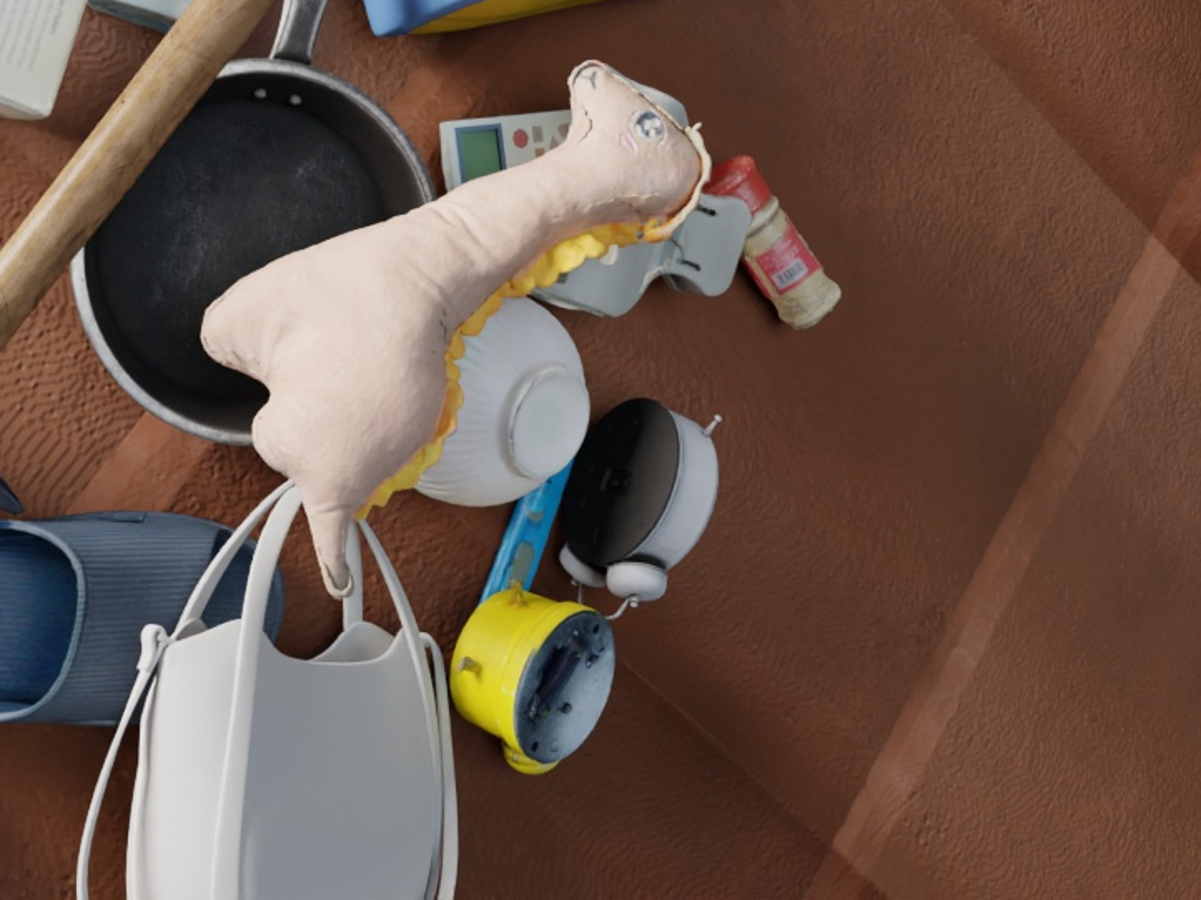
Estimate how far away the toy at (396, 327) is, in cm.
73.3
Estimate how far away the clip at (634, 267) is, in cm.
84.2
